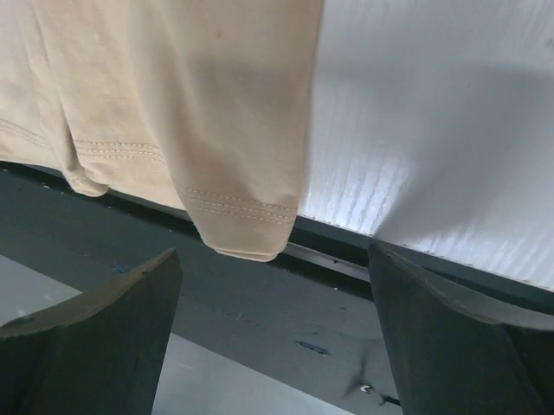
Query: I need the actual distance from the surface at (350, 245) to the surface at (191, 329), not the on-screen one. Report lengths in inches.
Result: approx. 6.6 inches
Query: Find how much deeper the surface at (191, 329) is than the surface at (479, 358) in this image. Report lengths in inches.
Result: approx. 7.9 inches
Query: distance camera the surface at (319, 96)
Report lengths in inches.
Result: approx. 5.0 inches
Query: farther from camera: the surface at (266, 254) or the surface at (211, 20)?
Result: the surface at (266, 254)
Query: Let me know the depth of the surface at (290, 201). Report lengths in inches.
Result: approx. 5.7 inches
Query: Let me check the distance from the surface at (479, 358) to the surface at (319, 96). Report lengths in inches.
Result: approx. 3.8 inches
